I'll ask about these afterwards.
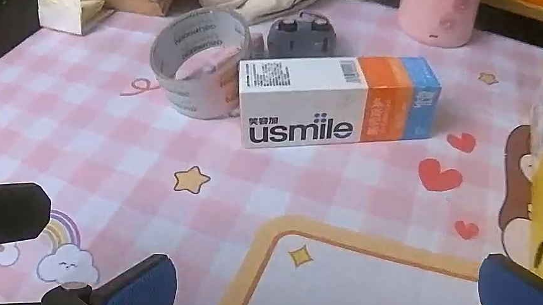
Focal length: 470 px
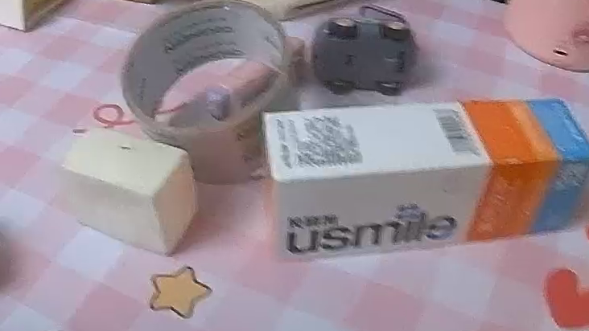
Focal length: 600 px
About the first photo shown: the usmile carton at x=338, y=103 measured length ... 14.5 cm
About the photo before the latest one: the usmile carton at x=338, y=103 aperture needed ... 6.5 cm
